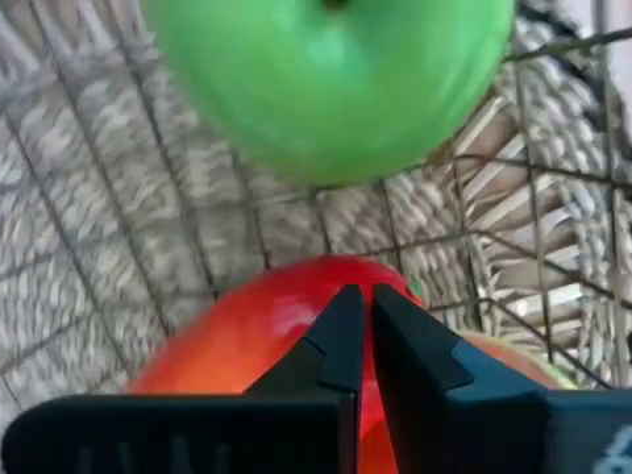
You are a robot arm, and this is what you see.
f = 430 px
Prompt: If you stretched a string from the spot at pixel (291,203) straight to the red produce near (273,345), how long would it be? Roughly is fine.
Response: 6 cm.

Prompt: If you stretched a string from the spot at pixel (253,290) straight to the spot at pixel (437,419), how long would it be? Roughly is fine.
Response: 8 cm.

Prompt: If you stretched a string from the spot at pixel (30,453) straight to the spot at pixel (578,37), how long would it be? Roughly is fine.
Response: 17 cm.

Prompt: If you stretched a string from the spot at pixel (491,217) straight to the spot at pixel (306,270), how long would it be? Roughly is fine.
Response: 8 cm.

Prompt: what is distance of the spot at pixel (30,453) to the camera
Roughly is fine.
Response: 4 cm.

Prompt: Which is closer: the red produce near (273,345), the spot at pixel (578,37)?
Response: The red produce near (273,345).

